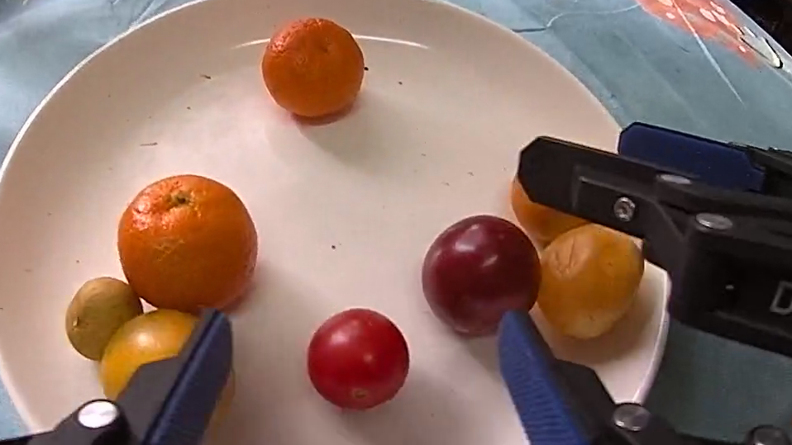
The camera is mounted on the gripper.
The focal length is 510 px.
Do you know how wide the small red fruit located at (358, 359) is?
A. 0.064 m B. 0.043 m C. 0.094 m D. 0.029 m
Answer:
D.
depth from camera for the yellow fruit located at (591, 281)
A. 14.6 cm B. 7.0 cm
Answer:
A.
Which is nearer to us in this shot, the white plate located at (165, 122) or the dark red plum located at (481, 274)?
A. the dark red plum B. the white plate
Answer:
A.
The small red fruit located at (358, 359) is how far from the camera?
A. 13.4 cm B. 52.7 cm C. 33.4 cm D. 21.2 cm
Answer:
A.
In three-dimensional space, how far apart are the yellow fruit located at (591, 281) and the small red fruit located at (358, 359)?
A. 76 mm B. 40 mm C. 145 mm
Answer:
A.
